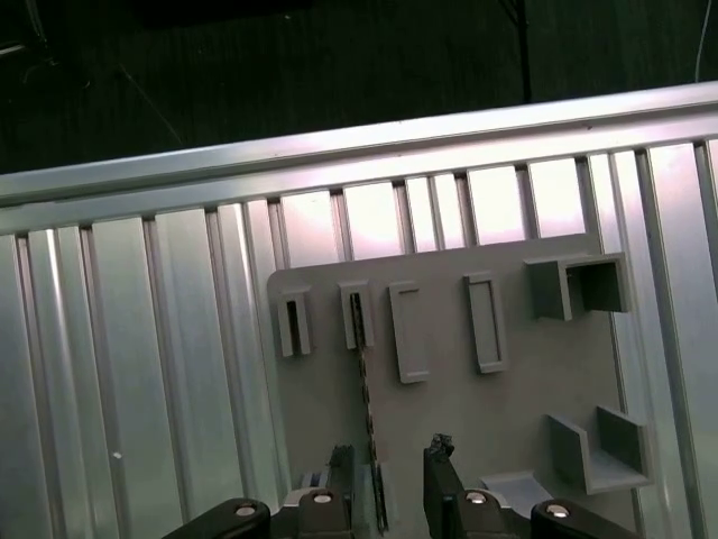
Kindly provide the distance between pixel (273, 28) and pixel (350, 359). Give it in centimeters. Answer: 107.7
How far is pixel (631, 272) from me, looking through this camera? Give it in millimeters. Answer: 282
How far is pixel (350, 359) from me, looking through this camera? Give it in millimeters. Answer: 270
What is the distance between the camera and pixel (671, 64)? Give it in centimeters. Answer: 111.8
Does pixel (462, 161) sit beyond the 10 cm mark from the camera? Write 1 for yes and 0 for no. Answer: 1
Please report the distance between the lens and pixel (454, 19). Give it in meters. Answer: 1.104
